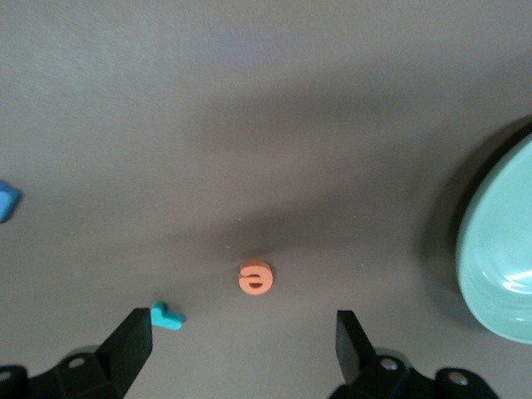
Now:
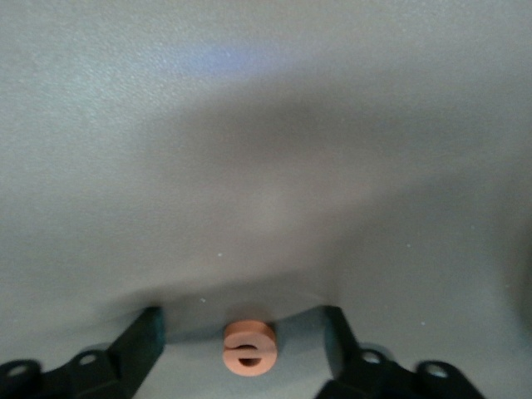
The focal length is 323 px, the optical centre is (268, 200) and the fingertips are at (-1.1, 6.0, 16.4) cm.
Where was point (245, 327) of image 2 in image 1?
[254, 263]
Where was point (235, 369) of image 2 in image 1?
[246, 289]
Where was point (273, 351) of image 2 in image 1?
[271, 279]
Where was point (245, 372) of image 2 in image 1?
[252, 292]
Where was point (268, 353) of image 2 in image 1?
[268, 280]
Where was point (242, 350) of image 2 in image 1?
[251, 277]
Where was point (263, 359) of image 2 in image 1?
[264, 284]
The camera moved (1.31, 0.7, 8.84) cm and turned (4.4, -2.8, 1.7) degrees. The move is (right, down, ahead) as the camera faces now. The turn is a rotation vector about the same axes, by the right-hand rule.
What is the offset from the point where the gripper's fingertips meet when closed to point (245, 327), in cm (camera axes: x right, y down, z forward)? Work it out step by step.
Same point in image 1: (254, 263)
Lens distortion: small
Without the rotation = (254, 263) rotated by (-4.4, 2.8, -1.7) degrees = (272, 289)
Disparity in y = 289 - 327 = -38 px
Pixels from centre = 289 - 200 = 89 px
Depth = (focal length * move down - pixels from centre * move ahead) / disparity = (323 * 0.7 - 89 * 8.84) / (-38) = (226.1 - 786.76) / (-38) = -560.66 / (-38) = 14.8 cm
Right of the camera = (x - centre x) * depth / focal length = (245 - 268) * 14.8 / 323 = -1.1 cm
Down from the camera = (y - centre y) * depth / focal length = (327 - 200) * 14.8 / 323 = 5.8 cm
Offset = (right, down, depth) - fingertips = (-1.1, 5.8, 14.8) - (-1.1, 6.0, 16.4) = (0.0, -0.2, -1.6) cm
Would closing now pinch that exact spot? yes
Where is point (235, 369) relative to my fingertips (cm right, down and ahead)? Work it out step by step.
Same point in image 1: (246, 289)
Lens distortion: small
Without the rotation = (246, 289) rotated by (-4.4, 2.8, -1.7) degrees = (265, 317)
Disparity in y = 317 - 369 = -52 px
Pixels from centre = 317 - 200 = 117 px
Depth = (focal length * move down - pixels from centre * move ahead) / disparity = (323 * 0.7 - 117 * 8.84) / (-52) = (226.1 - 1034.28) / (-52) = -808.18 / (-52) = 15.5 cm
Right of the camera = (x - centre x) * depth / focal length = (235 - 268) * 15.5 / 323 = -1.6 cm
Down from the camera = (y - centre y) * depth / focal length = (369 - 200) * 15.5 / 323 = 8.1 cm
Offset = (right, down, depth) - fingertips = (-1.6, 8.1, 15.5) - (-1.1, 6.0, 16.4) = (-0.5, 2.1, -0.9) cm
Would closing now pinch that exact spot? no
